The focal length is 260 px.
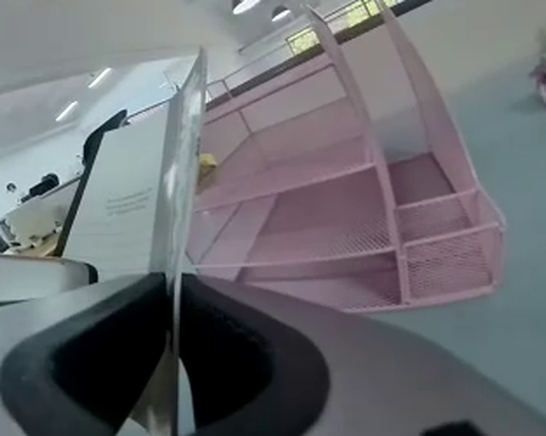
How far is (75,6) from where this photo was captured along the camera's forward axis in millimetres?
1900

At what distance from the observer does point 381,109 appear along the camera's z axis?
0.69 m

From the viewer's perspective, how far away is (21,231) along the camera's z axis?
1088 millimetres

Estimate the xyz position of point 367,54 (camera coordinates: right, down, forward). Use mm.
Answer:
(275, -401, 632)

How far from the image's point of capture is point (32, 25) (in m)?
1.47

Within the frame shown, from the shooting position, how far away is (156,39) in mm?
3272

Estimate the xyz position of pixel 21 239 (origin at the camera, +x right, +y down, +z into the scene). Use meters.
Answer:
(-1.386, 0.227, 1.090)

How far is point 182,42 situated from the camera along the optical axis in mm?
3853

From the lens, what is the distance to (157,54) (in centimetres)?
336.1

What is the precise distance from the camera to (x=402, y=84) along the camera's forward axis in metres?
0.65

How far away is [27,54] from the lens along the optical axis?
4.950 ft
